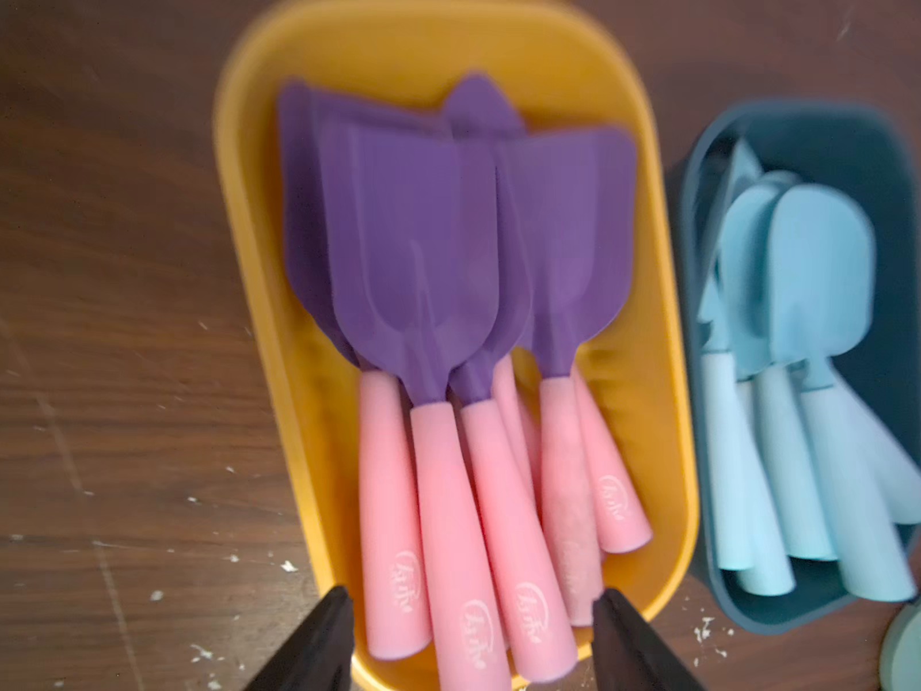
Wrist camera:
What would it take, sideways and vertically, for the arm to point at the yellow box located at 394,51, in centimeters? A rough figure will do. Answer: Adjust 3cm to the left and 12cm up.
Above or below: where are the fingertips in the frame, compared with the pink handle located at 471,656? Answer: In the frame, the fingertips are above the pink handle located at 471,656.
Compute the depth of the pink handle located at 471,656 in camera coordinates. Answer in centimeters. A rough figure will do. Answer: The depth is 14cm.
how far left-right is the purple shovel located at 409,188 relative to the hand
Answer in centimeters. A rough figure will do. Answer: It comes to 2cm to the left.
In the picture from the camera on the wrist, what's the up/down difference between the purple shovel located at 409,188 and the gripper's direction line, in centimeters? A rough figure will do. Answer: 8cm up relative to the gripper axis.
